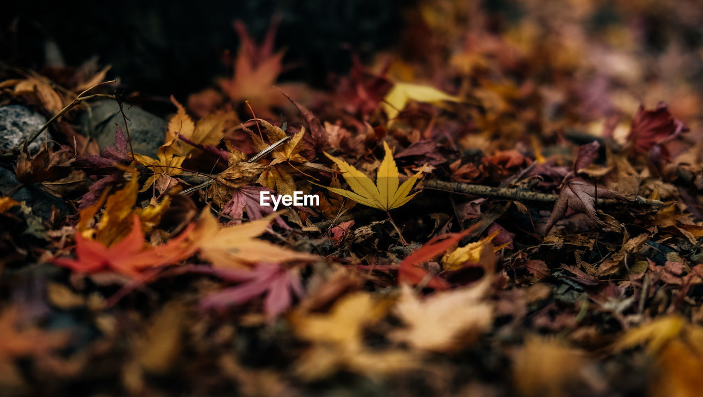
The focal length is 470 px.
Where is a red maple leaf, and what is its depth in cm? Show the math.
Location: (127, 254)
Opposite edges: (51, 261), (196, 247)
Apparent span = √((196 - 51)² + (261 - 247)²) = 146 px
Physical span ≈ 6.7 cm
Distance = focal length × physical span / apparent span = 470 × 6.7 / 146 = 21.6 cm
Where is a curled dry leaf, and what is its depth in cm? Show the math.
Location: (240, 244)
Opposite edges: (192, 234), (316, 258)
Apparent span = √((316 - 192)² + (258 - 234)²) = 126 px
Physical span ≈ 6.0 cm
Distance = focal length × physical span / apparent span = 470 × 6.0 / 126 = 22.4 cm
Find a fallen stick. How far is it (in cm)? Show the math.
Location: (523, 193)
Opposite edges: (422, 186), (664, 203)
Apparent span = √((664 - 422)² + (203 - 186)²) = 243 px
Physical span ≈ 15.0 cm
Distance = focal length × physical span / apparent span = 470 × 15.0 / 243 = 29.0 cm
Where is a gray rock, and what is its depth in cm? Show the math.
Location: (136, 122)
Opposite edges: (82, 115), (165, 137)
Apparent span = √((165 - 82)² + (137 - 115)²) = 86 px
Physical span ≈ 5.9 cm
Distance = focal length × physical span / apparent span = 470 × 5.9 / 86 = 32.2 cm
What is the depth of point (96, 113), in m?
0.332
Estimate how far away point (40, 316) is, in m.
0.190
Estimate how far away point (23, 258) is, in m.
0.227
